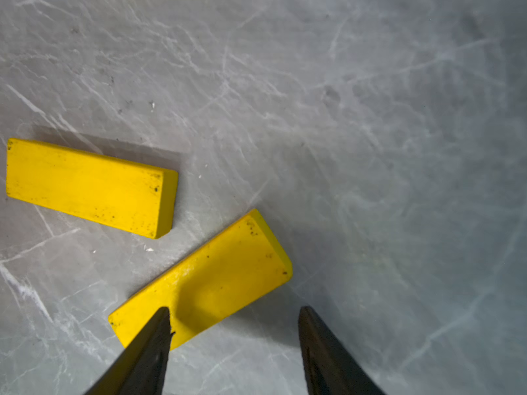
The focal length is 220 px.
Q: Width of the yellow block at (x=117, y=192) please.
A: Approximately 1.2 inches
